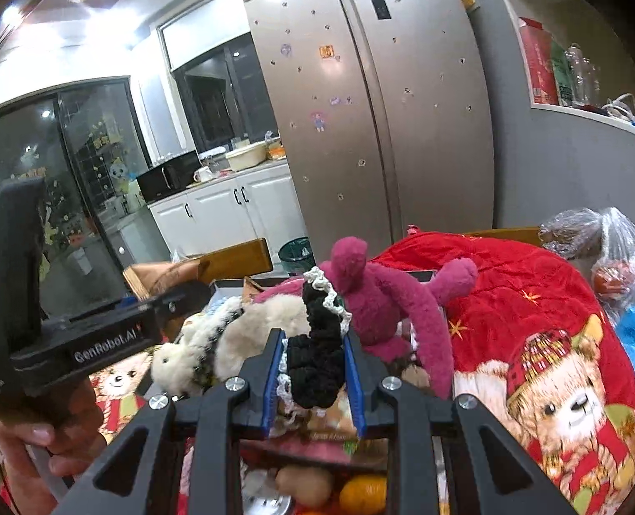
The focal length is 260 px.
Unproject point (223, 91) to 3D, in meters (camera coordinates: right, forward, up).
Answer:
(-0.745, 1.637, 1.344)

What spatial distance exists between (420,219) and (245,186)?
3.523 feet

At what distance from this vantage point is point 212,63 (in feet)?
4.941

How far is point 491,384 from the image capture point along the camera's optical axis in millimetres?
168

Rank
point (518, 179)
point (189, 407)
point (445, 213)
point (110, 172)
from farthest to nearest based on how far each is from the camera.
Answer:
point (110, 172)
point (445, 213)
point (518, 179)
point (189, 407)

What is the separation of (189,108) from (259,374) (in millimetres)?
2378

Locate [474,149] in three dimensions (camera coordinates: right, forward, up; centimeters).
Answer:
(64.3, 84.1, 44.9)

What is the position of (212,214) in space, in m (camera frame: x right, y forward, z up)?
(-0.738, 1.681, 0.312)

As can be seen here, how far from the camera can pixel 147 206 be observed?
172.1cm

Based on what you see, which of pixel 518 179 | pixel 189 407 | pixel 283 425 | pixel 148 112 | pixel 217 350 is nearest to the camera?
pixel 189 407

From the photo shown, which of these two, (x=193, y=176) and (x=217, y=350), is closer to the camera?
(x=217, y=350)

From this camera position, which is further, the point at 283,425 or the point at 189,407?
the point at 283,425

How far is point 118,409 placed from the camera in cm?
22.0

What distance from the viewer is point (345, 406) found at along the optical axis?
17.0cm

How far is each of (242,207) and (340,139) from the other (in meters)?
0.910

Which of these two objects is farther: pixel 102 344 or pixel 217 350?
pixel 217 350

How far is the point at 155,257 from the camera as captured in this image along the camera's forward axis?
1947 millimetres

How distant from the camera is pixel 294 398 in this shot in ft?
0.306

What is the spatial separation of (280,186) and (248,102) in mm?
827

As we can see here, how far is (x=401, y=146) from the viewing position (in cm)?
90.9

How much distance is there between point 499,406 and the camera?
150 mm

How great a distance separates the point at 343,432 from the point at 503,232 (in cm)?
43.5

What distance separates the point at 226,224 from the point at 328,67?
1.260 m
